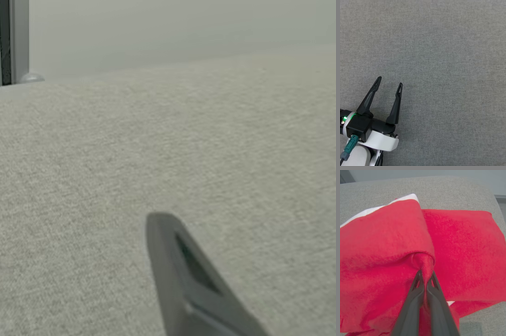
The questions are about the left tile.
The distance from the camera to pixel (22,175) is 218 mm.
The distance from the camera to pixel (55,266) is 171 mm.
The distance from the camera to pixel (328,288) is 184 mm.
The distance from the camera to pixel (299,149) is 269 mm.
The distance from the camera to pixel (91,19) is 669 mm.
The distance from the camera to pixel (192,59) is 789 mm.
